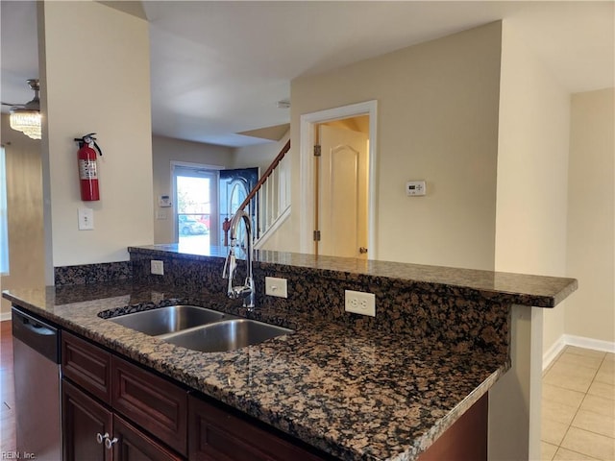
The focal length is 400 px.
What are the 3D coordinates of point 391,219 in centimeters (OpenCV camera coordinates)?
(64, -8, 301)

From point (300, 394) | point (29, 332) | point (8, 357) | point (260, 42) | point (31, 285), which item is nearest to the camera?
point (300, 394)

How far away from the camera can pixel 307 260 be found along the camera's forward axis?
170cm

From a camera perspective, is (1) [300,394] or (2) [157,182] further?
(2) [157,182]

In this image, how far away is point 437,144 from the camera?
273cm

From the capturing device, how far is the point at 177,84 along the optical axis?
3652 mm

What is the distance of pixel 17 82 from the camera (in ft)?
11.3

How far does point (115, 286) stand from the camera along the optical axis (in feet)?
6.97

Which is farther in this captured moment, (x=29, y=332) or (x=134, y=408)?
(x=29, y=332)

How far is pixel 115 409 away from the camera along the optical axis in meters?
1.25

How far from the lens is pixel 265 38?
2.70 metres

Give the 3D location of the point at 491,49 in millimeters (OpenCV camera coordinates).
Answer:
(1142, -1125, 2471)

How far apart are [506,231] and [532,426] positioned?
185 cm

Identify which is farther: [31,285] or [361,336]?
[31,285]

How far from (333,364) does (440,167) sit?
2.04 meters

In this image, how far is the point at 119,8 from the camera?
228cm

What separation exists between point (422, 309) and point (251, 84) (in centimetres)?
308

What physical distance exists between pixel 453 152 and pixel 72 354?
2.40 metres

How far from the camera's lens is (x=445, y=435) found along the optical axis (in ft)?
3.00

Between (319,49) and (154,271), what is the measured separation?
1926mm

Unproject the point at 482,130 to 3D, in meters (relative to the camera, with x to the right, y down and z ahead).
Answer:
(1.11, -0.64, 2.52)

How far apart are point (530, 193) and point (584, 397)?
1546 mm

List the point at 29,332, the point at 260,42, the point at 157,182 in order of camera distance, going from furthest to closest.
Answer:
1. the point at 157,182
2. the point at 260,42
3. the point at 29,332
